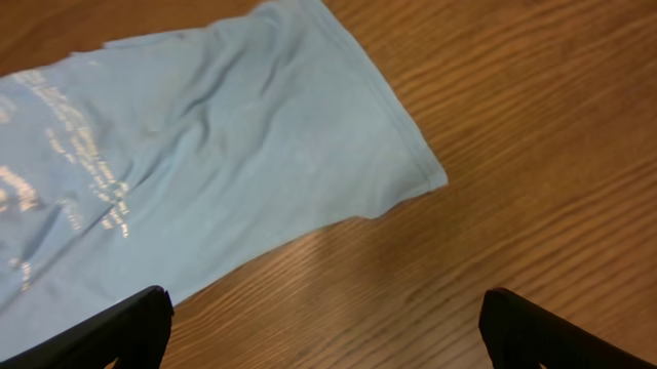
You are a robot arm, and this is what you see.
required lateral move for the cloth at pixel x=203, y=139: Left.
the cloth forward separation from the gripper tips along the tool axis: 8 in.
